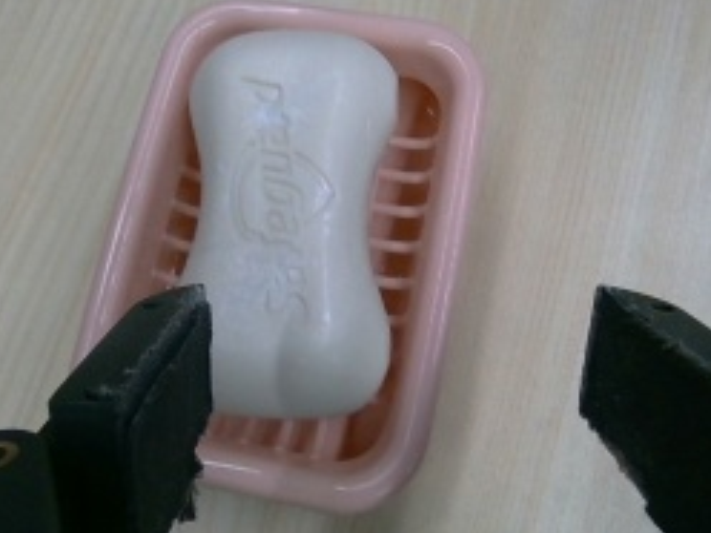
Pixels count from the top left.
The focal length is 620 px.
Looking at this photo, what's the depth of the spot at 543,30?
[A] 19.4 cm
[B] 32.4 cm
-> A
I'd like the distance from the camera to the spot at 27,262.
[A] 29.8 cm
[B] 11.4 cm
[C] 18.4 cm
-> C
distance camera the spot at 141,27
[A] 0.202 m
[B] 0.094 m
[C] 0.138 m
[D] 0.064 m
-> A
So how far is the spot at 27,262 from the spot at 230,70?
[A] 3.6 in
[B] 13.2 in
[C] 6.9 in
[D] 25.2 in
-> A
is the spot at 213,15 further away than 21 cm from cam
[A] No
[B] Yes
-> A
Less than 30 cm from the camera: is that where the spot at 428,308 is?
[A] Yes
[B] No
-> A
